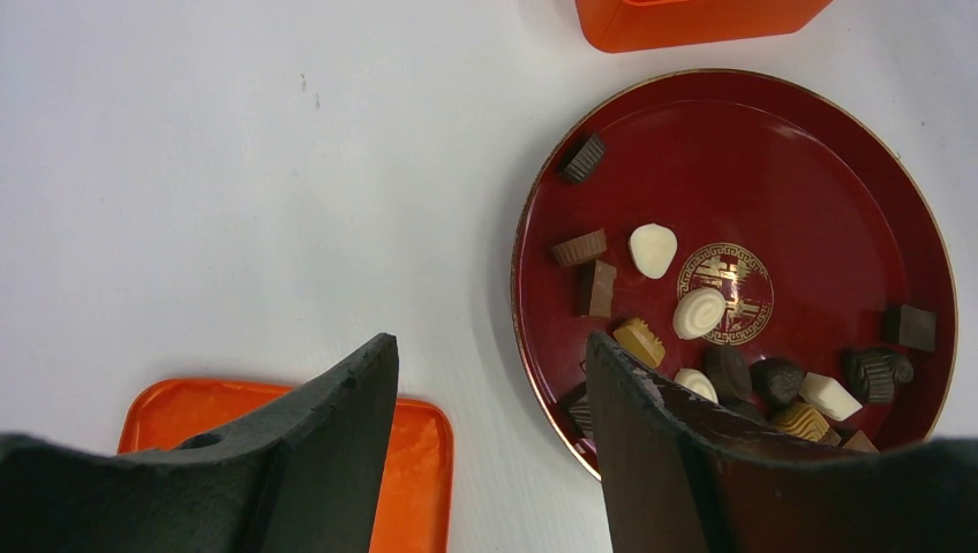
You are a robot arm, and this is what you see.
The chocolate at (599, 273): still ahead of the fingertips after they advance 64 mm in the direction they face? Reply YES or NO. YES.
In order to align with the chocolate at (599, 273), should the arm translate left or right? right
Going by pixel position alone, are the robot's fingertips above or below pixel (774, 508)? Above.
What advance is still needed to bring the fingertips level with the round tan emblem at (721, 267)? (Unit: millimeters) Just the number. 139
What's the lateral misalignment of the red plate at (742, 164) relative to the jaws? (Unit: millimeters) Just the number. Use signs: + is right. 178
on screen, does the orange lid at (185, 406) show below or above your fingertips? Below.
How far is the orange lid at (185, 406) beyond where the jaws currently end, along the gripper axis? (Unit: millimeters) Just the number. 47
